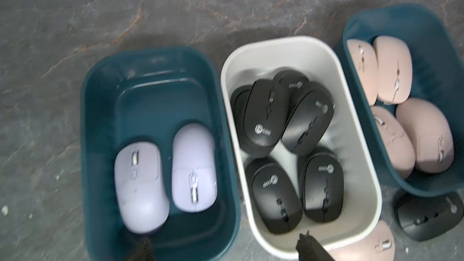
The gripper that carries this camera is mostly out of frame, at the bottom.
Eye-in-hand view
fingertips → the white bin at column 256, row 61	262 millimetres
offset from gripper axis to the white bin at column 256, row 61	right by 43 millimetres, up by 30 millimetres
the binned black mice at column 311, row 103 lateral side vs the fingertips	right
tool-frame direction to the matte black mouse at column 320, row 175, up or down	down
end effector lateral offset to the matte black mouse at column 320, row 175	right by 124 millimetres
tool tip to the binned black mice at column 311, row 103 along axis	199 millimetres
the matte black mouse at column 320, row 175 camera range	285 millimetres
